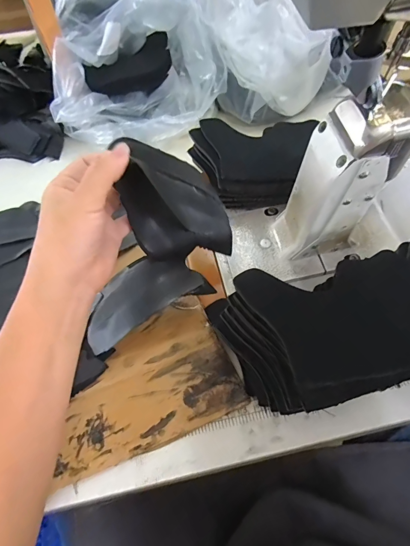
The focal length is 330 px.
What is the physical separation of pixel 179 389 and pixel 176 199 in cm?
18.2

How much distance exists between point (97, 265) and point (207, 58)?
17.01 inches

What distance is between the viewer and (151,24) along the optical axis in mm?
461

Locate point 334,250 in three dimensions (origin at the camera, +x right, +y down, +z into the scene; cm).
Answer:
(14.7, -2.5, 37.0)

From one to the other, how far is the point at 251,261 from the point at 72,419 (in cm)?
24.2

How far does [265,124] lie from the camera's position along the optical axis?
53.4cm

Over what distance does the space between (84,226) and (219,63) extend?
0.430 meters

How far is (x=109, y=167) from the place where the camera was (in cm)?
22.7

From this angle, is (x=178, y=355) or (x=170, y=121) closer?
(x=178, y=355)

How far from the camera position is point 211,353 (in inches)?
12.95

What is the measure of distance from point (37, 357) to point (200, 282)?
0.565 ft

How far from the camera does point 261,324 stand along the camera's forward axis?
0.271m

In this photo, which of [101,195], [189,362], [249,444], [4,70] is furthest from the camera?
[4,70]

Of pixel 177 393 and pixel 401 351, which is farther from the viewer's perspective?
pixel 177 393

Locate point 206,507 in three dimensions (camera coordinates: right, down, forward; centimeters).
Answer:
(0.3, 31.2, 43.4)

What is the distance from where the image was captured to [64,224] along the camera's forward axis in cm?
21.2

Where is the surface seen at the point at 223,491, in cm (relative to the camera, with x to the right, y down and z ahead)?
(2.6, 30.2, 45.1)

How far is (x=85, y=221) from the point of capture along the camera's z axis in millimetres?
216

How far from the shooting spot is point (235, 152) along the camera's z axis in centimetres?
38.5

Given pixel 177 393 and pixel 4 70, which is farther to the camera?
pixel 4 70

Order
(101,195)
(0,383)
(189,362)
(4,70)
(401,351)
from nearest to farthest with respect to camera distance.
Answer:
(0,383) → (101,195) → (401,351) → (189,362) → (4,70)

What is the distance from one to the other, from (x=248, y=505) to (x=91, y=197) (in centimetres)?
45.2

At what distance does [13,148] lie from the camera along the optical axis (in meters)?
0.533
